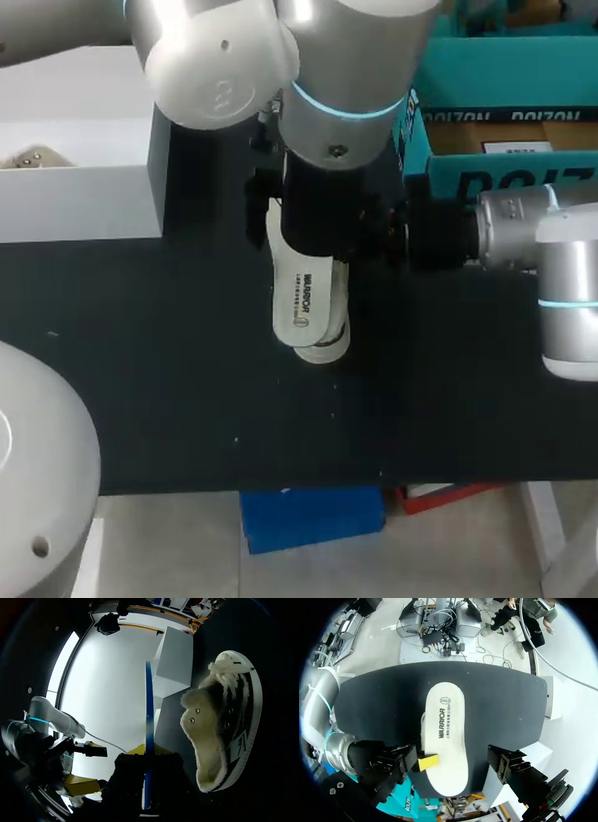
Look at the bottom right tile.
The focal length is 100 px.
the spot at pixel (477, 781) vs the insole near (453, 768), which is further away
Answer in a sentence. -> Of the spot at pixel (477, 781) and the insole near (453, 768), the one farther from the camera is the spot at pixel (477, 781).
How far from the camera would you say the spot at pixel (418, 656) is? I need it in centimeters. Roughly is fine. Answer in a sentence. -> The camera sees the spot at pixel (418, 656) at a depth of 81cm.
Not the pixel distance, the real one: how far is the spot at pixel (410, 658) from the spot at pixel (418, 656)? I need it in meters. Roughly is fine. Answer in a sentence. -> The distance from the spot at pixel (410, 658) to the spot at pixel (418, 656) is 0.08m.
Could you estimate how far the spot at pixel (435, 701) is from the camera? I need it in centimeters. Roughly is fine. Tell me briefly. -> The spot at pixel (435, 701) is at a depth of 16cm.
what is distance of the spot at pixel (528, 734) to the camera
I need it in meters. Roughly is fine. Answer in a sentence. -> In this image, the depth of the spot at pixel (528, 734) is roughly 0.40m.
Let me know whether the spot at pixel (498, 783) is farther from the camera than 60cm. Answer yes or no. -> No.
